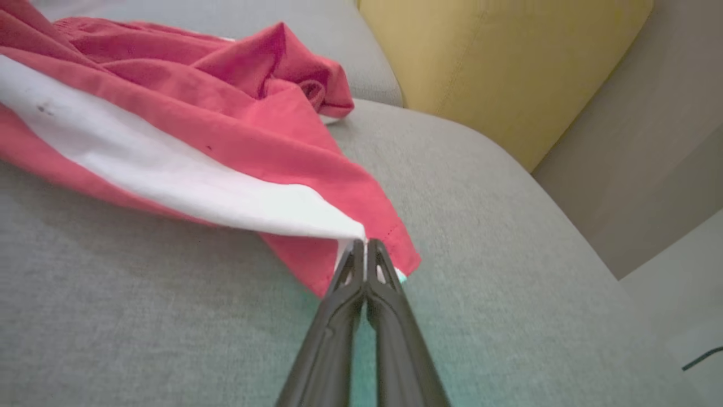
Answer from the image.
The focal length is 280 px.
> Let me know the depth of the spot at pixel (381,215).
Looks like 0.127 m.
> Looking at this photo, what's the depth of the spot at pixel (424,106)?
About 0.524 m from the camera.
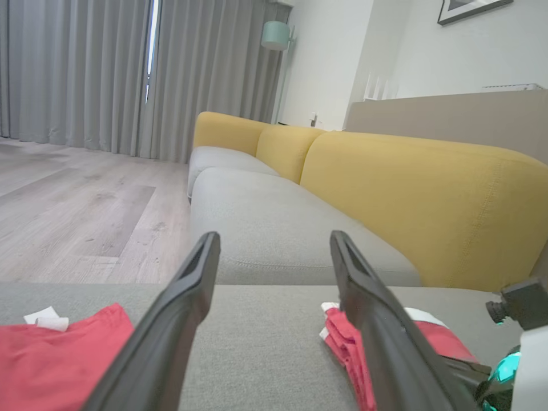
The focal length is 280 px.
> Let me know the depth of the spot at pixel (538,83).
Looks like 1.070 m.
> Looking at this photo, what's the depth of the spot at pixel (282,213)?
About 0.828 m from the camera.
